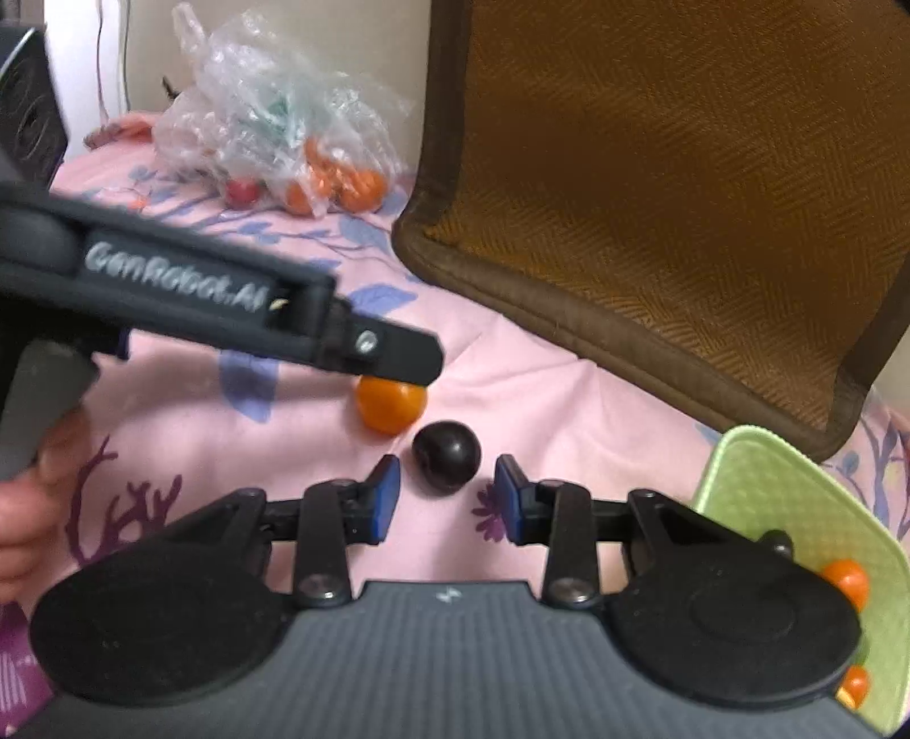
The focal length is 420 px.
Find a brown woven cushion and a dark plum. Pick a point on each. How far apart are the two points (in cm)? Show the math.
Brown woven cushion: at (682, 199), depth ≈ 22.0 cm
Dark plum: at (447, 455), depth ≈ 15.5 cm
Offset across the image ≈ 20.3 cm
Depth offset = 22.0 - 15.5 = 6.5 cm
Total distance = sqrt(offset across the image^2 + depth offset^2) = sqrt(20.3^2 + 6.5^2) = 21.3 cm
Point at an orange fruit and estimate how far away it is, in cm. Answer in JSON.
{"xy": [392, 410], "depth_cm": 16.4}
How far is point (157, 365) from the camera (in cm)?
18.4
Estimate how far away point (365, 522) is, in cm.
9.1
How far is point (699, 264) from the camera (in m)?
0.237
